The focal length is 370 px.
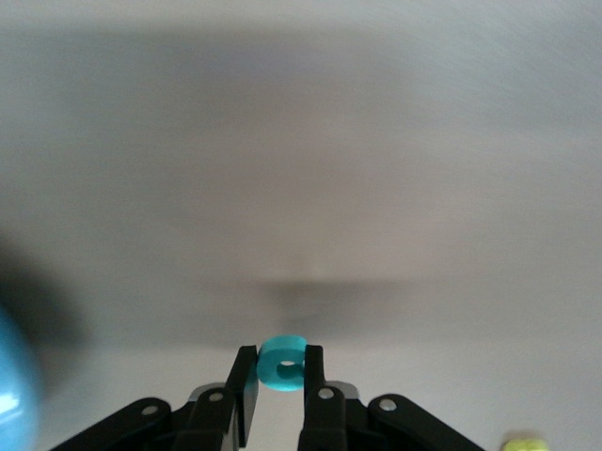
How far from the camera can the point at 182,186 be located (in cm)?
14.5

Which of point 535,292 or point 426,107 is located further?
point 535,292

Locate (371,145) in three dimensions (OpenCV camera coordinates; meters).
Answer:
(0.025, -0.032, 0.137)

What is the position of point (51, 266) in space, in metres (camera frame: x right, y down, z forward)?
(-0.114, 0.017, 0.163)

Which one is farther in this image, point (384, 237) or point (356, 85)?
point (384, 237)

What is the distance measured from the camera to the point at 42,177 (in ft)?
0.471

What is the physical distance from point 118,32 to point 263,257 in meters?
0.098

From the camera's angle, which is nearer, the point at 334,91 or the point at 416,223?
the point at 334,91

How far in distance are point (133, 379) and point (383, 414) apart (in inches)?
5.90

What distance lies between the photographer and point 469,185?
144 mm

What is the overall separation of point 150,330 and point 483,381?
17.7 centimetres

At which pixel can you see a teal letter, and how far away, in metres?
(282,363), 0.149 metres

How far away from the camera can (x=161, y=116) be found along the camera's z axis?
13.3 cm

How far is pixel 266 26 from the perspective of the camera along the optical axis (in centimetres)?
11.9

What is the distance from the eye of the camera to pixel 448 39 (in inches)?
4.73

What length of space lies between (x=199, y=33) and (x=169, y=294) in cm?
11.1

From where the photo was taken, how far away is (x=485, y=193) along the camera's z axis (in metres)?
0.145

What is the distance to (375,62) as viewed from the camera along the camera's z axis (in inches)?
4.87
